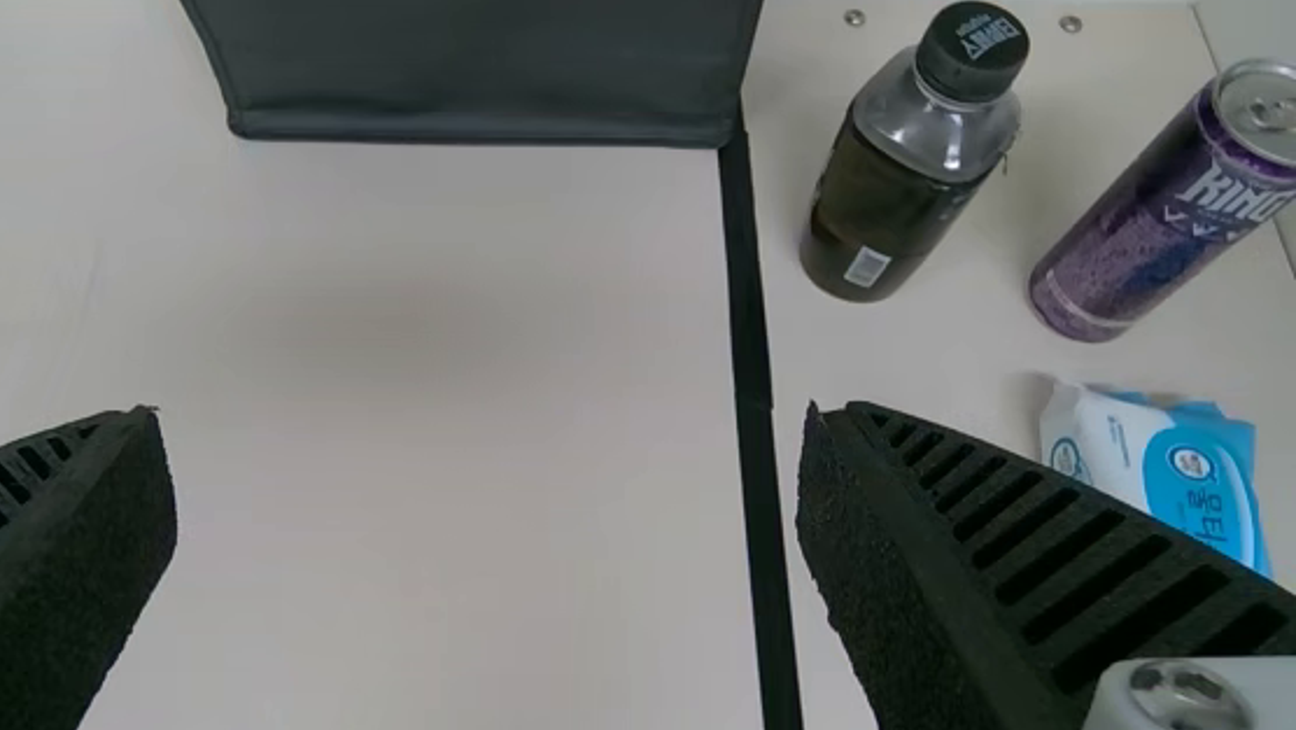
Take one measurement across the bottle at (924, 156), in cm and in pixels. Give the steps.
Actual size ≈ 6.8 cm
Endpoints: (852, 102), (973, 193)
Size in pixels = √((973 − 852)² + (193 − 102)²) = 151 px
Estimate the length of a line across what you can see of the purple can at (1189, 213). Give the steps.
Actual size ≈ 5.5 cm
Endpoints: (1135, 162), (1227, 249)
Size in pixels = √((1227 − 1135)² + (249 − 162)²) = 127 px
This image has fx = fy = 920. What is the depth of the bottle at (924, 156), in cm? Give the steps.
Depth = focal length × actual size ÷ size in pixels = 920 × 6.8 ÷ 151 = 41.4 cm
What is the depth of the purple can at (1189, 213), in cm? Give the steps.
Depth = focal length × actual size ÷ size in pixels = 920 × 5.5 ÷ 127 = 39.8 cm
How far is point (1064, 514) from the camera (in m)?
0.084
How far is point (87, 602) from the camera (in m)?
0.091
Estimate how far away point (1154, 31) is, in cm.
60.7
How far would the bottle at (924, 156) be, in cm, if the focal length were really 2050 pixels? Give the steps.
Depth = focal length × actual size ÷ size in pixels = 2050 × 6.8 ÷ 151 = 92.3 cm
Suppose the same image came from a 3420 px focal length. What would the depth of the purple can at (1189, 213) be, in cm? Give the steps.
Depth = focal length × actual size ÷ size in pixels = 3420 × 5.5 ÷ 127 = 148.1 cm
